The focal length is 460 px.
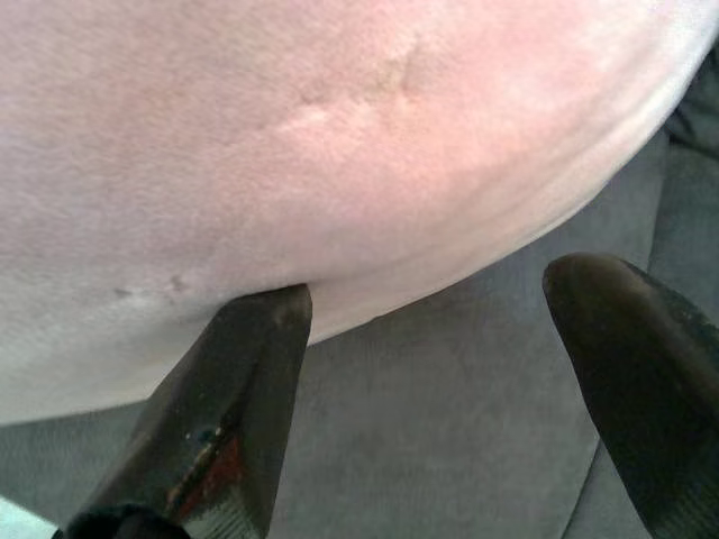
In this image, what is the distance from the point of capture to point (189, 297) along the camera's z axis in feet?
0.249

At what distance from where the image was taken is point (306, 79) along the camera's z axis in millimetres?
61

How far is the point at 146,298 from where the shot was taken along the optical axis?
0.074 meters

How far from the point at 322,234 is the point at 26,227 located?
4.1 cm

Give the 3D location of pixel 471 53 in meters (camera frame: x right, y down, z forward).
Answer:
(0.018, -0.032, 0.070)

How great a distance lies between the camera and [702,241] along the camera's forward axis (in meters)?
0.363

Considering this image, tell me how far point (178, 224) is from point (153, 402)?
0.025 meters

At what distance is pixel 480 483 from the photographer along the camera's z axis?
1.007ft

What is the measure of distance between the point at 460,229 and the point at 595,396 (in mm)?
41

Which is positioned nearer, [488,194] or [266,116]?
[266,116]

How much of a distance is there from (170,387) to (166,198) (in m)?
0.026

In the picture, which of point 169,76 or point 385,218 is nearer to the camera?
point 169,76

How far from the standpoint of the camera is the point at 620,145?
12.1cm

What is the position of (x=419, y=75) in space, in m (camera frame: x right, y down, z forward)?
(0.009, -0.028, 0.069)

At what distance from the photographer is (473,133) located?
0.077m

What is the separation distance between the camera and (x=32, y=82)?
0.051 m

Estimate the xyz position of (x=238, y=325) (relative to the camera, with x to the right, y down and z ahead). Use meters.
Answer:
(-0.018, 0.010, 0.068)

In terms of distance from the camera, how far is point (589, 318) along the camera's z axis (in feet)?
0.274

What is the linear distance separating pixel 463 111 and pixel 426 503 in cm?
29.6

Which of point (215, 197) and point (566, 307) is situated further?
point (566, 307)
